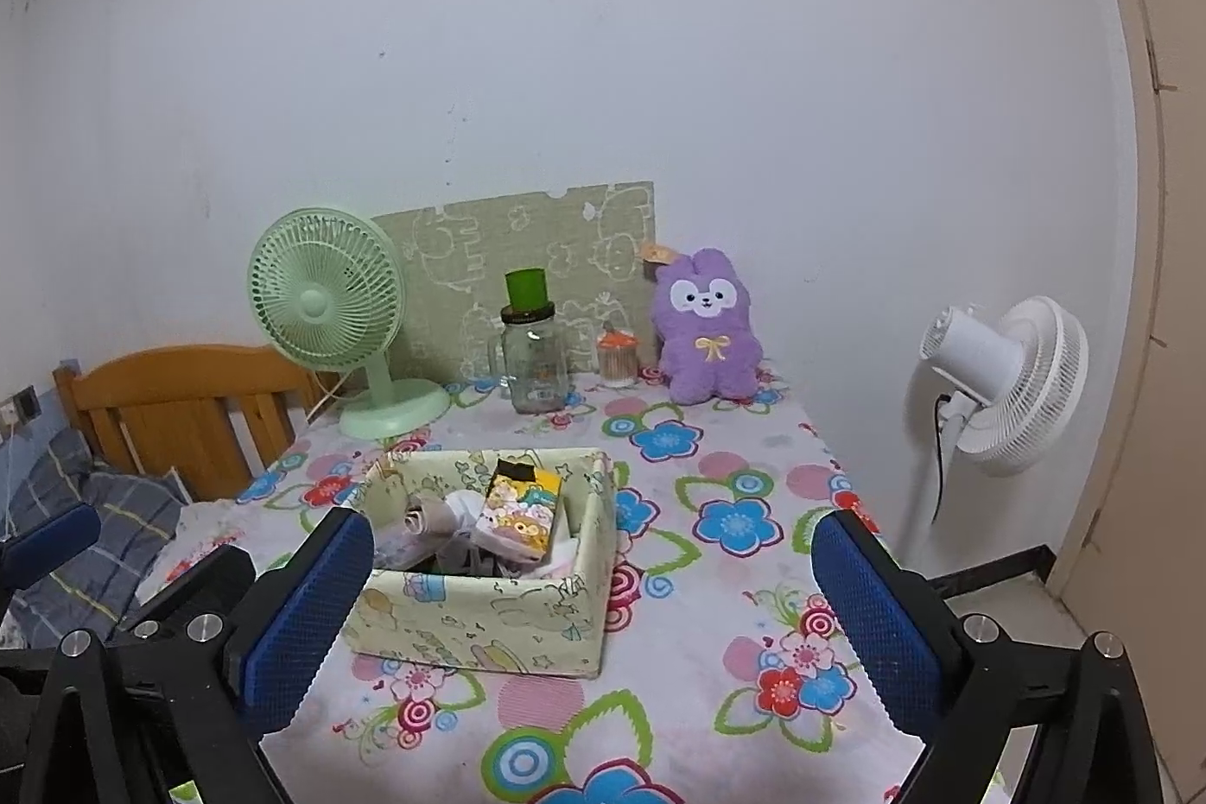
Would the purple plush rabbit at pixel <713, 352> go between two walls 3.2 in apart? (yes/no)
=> No
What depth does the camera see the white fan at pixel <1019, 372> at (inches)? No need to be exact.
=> 23 in
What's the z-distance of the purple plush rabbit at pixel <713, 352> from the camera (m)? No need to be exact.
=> 0.67 m
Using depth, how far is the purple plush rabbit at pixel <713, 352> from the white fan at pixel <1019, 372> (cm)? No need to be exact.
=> 48 cm
